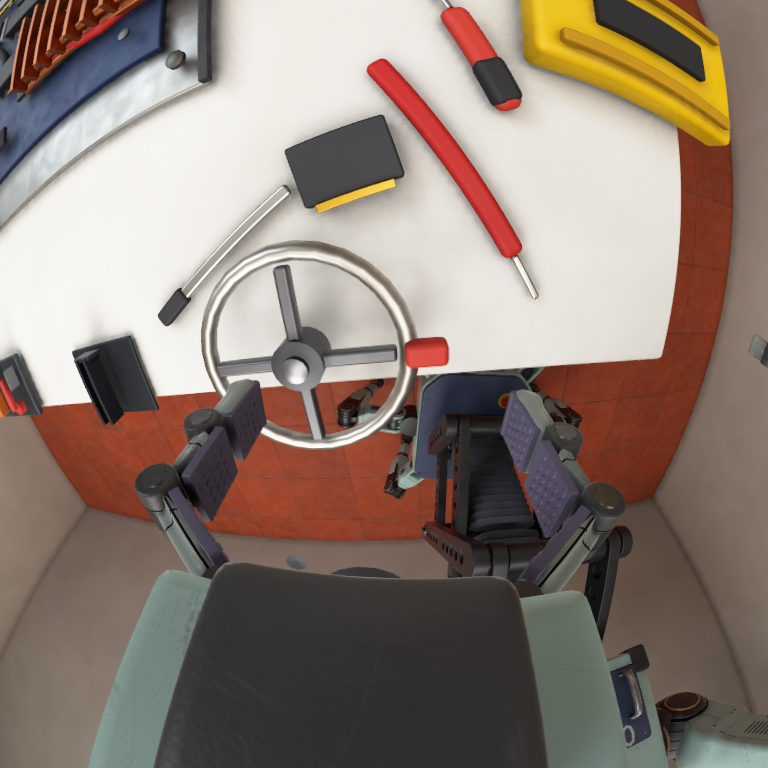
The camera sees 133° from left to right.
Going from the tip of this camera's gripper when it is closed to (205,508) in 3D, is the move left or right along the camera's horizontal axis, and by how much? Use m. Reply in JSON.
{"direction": "left", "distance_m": 0.057}

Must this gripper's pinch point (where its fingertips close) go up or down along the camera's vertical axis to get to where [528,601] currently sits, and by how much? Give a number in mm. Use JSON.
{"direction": "down", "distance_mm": 26}

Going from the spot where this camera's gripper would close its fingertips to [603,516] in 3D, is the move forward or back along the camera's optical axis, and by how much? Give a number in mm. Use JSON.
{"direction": "back", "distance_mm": 68}

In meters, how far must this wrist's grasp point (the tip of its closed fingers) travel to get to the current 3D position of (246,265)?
0.169

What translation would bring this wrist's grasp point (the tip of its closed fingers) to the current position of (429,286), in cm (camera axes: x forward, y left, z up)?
(15.9, -4.3, 10.1)

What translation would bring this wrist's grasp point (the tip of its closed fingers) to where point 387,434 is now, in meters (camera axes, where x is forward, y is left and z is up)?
(1.145, -0.014, -0.188)

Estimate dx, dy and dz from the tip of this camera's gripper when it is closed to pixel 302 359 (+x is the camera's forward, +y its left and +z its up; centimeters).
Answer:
(11.0, 6.3, 2.8)

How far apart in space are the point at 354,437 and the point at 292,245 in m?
0.176

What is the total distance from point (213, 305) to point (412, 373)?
0.575 ft

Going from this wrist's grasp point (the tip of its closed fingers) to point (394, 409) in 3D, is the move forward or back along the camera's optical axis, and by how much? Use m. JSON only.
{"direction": "forward", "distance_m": 0.145}

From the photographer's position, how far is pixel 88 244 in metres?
0.268

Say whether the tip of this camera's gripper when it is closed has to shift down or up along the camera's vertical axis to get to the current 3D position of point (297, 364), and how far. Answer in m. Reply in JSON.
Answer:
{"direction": "up", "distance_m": 0.024}

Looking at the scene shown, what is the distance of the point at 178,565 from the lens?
148.6 cm

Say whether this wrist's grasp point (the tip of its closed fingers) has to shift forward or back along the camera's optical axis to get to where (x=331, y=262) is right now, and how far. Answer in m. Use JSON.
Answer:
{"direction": "forward", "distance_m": 0.087}

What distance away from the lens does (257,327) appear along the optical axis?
323mm

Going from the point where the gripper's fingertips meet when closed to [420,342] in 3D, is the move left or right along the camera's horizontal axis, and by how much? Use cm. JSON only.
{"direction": "right", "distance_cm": 2.8}

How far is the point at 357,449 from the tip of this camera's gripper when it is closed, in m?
1.221

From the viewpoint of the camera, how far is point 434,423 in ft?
2.933

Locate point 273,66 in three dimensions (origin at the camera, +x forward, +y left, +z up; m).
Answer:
(0.192, 0.102, 0.293)

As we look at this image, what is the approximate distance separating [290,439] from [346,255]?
180mm
